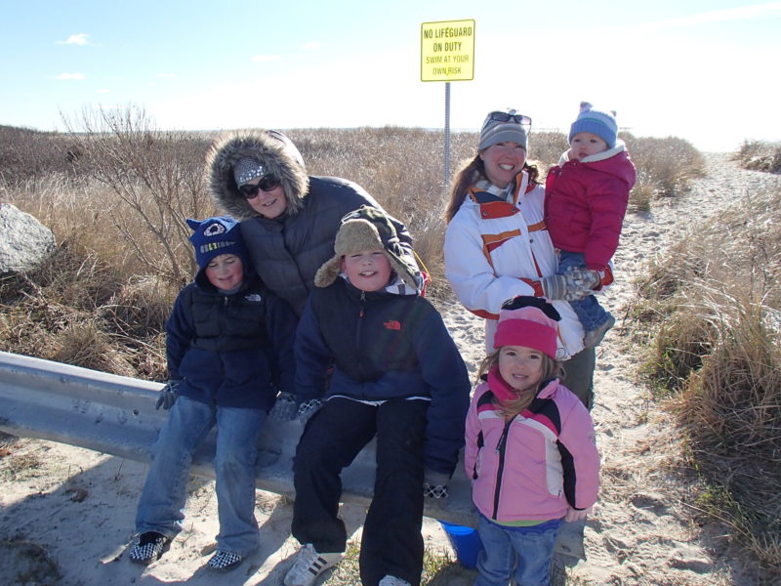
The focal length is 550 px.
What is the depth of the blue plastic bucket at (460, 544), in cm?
248.8
